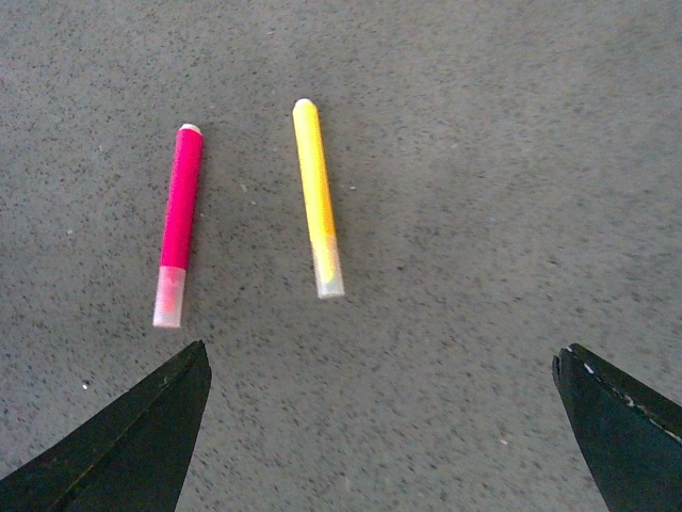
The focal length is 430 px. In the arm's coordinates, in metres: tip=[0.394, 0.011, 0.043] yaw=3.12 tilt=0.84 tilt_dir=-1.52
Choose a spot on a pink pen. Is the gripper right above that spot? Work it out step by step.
Pink pen: at (190, 139)
Spot straight below the gripper: (374, 379)
Gap right in the picture ≈ -0.117 m
Gap up in the picture ≈ 0.150 m
Picture right, in the arm's axes = (cos(yaw), sin(yaw)) = (cos(3.12), sin(3.12)) = (-1.000, 0.022)
Picture up, in the arm's axes = (-sin(yaw), cos(yaw)) = (-0.022, -1.000)
Move = gap right * picture right + gap up * picture up = -0.117 * (-1.000, 0.022) + 0.150 * (-0.022, -1.000) = (0.114, -0.153) m
Goal = tip + move = (0.394, 0.011) + (0.114, -0.153) = (0.508, -0.142) m
Length of the move = sqrt(0.114^2 + (-0.153)^2) = 0.191 m
Lined up (within 0.02 m)? 0.191 >= 0.02, so no
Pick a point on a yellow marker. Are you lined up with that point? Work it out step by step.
Yellow marker: at (306, 122)
Spot straight below the gripper: (374, 379)
Gap right in the picture ≈ -0.041 m
Gap up in the picture ≈ 0.159 m
Picture right, in the arm's axes = (cos(yaw), sin(yaw)) = (cos(3.12), sin(3.12)) = (-1.000, 0.022)
Picture up, in the arm's axes = (-sin(yaw), cos(yaw)) = (-0.022, -1.000)
Move = gap right * picture right + gap up * picture up = -0.041 * (-1.000, 0.022) + 0.159 * (-0.022, -1.000) = (0.038, -0.160) m
Goal = tip + move = (0.394, 0.011) + (0.038, -0.160) = (0.432, -0.149) m
Length of the move = sqrt(0.038^2 + (-0.160)^2) = 0.164 m
Lined up (within 0.02 m)? 0.164 >= 0.02, so no
